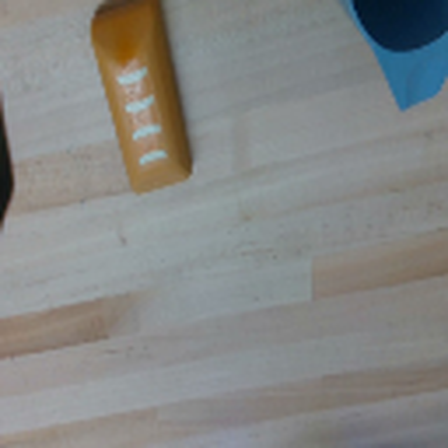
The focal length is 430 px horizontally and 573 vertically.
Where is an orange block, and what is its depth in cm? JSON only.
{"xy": [141, 92], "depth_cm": 29.6}
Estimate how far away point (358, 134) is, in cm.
33.8
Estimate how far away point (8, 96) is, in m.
0.322
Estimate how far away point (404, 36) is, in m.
0.247
